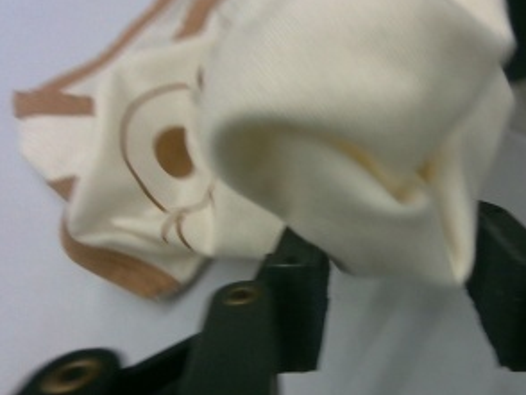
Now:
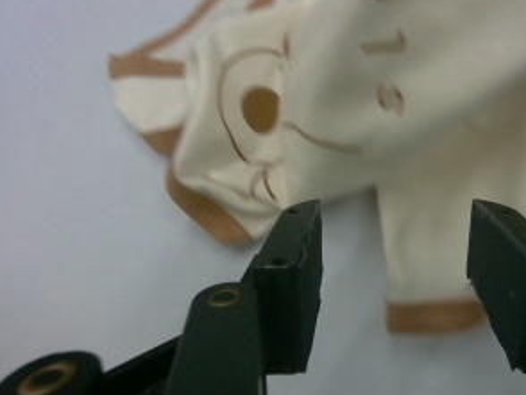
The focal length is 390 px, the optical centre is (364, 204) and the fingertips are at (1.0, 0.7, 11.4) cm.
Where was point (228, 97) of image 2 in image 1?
[135, 140]
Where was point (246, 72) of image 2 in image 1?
[159, 111]
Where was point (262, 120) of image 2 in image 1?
[179, 163]
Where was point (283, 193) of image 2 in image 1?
[208, 235]
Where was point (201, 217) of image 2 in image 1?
[115, 274]
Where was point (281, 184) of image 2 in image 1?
[206, 226]
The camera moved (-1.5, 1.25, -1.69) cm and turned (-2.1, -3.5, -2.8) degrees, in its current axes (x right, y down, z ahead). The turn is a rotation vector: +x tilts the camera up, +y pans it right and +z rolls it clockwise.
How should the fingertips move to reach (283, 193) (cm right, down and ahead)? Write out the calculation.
Same point in image 1: (208, 235)
Lens distortion: small
With the camera's turn undone = (208, 235) rotated by (2.1, 3.5, 2.8) degrees = (234, 213)
Parallax in x = 234 − 283 = -49 px
Pixels from centre = 234 − 364 = -130 px
Depth = (focal length × move right − pixels from centre × move ahead) ÷ parallax = (390 × (-1.5) − (-130) × (-1.69)) ÷ (-49) = (-585 − 219.7) ÷ (-49) = -804.7 ÷ (-49) = 16.4 cm
Right of the camera = (x − centre x) × depth ÷ focal length = (283 − 364) × 16.4 ÷ 390 = -3.4 cm
Down from the camera = (y − centre y) × depth ÷ focal length = (193 − 204) × 16.4 ÷ 390 = -0.5 cm
From the fingertips = (right, down, depth) − fingertips = (-3.4, -0.5, 16.4) − (1.0, 0.7, 11.4) = (-4.4, -1.2, 5.0) cm
Between the fingers? no
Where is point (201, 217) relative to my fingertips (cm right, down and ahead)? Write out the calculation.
Same point in image 1: (115, 274)
Lens distortion: small
With the camera's turn undone = (115, 274) rotated by (2.1, 3.5, 2.8) degrees = (146, 246)
Parallax in x = 146 − 201 = -55 px
Pixels from centre = 146 − 364 = -218 px
Depth = (focal length × move right − pixels from centre × move ahead) ÷ parallax = (390 × (-1.5) − (-218) × (-1.69)) ÷ (-55) = (-585 − 368.42) ÷ (-55) = -953.42 ÷ (-55) = 17.3 cm
Right of the camera = (x − centre x) × depth ÷ focal length = (201 − 364) × 17.3 ÷ 390 = -7.2 cm
Down from the camera = (y − centre y) × depth ÷ focal length = (217 − 204) × 17.3 ÷ 390 = 0.6 cm
From the fingertips = (right, down, depth) − fingertips = (-7.2, 0.6, 17.3) − (1.0, 0.7, 11.4) = (-8.2, -0.1, 5.9) cm
Between the fingers? no
